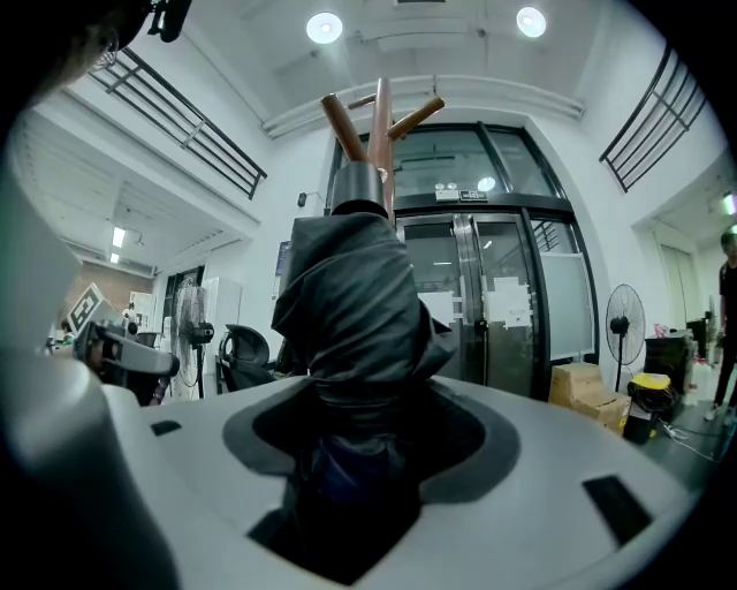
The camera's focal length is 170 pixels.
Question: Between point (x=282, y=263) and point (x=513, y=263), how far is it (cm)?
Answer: 257.3

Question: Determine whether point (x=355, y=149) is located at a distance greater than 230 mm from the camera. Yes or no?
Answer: no

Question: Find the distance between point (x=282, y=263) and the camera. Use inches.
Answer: 74.2

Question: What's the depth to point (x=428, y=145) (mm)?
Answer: 2185

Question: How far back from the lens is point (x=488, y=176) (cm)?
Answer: 186.8

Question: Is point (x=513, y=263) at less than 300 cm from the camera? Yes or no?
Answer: yes

